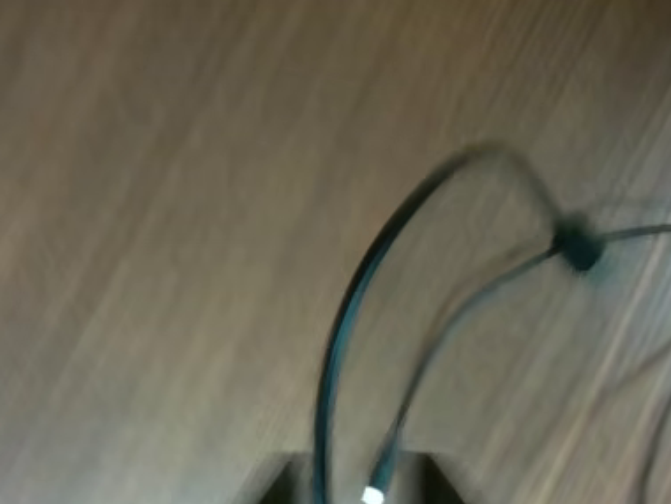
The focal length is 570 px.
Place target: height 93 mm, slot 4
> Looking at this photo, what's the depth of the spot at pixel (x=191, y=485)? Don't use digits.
Three hundred ten millimetres.
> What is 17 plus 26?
43
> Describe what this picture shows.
A blurry close-up shows a dark cable looping over a brown wood-grain surface, with a white-tipped end near the bottom edge.
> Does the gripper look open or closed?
It's hard to be sure, but the two dark tips at the bottom edge look apart, so it seems to be open.
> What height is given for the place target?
93 mm
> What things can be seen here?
A dark cable with a small dark lump on it, a white-tipped cable end, a wood-grain surface, and two blurry dark tips at the bottom edge.
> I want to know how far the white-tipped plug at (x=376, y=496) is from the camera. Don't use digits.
Two hundred ninety-three millimetres.
